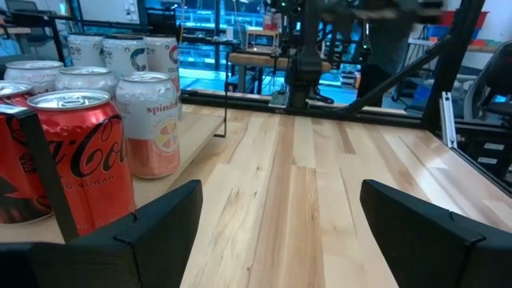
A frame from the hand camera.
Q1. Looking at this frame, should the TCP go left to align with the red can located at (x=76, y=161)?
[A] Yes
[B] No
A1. A

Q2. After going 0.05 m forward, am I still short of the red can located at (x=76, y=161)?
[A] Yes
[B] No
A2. A

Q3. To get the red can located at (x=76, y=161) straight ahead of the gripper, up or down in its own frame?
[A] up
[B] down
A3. B

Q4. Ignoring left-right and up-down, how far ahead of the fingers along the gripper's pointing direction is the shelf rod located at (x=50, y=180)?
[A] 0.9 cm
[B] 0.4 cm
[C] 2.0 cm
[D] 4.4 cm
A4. D

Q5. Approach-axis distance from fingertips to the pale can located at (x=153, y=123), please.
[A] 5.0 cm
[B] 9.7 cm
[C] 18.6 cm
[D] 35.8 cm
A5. C

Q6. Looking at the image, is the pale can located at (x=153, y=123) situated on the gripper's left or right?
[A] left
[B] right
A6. A

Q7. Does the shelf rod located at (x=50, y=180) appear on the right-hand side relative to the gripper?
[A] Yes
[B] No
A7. B

